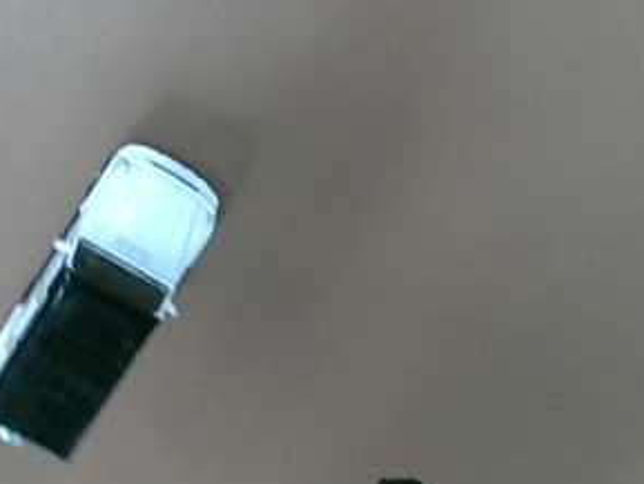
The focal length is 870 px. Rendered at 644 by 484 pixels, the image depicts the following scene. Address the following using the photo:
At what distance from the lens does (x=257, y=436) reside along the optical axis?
0.405 m

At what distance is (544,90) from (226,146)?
14.0 cm

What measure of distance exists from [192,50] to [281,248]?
0.311 ft

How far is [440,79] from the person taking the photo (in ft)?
1.235

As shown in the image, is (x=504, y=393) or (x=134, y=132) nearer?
(x=134, y=132)

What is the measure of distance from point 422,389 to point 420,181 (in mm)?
97

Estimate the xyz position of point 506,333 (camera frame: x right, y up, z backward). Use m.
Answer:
(0.082, -0.041, -0.416)

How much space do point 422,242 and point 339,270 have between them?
1.52 inches

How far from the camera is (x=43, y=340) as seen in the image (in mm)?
322

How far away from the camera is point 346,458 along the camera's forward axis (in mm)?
417

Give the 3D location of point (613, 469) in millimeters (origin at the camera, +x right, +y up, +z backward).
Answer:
(136, -107, -448)

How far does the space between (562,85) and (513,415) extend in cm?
15.4

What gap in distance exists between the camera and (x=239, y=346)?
1.284ft

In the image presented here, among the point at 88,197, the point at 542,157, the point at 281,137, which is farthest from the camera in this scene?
the point at 542,157

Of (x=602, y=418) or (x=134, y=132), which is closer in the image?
(x=134, y=132)

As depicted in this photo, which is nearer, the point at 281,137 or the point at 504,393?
the point at 281,137

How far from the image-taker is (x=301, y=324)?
0.394 metres

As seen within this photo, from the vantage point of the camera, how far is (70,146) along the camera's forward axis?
35.0 cm

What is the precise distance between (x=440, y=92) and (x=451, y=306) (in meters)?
0.097

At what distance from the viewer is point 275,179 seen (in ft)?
1.225

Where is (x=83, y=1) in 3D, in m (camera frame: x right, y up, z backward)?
(-0.096, 0.098, -0.335)

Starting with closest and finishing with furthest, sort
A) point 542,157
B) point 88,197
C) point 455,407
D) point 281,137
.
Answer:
point 88,197, point 281,137, point 542,157, point 455,407

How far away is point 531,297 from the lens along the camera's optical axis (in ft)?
1.357
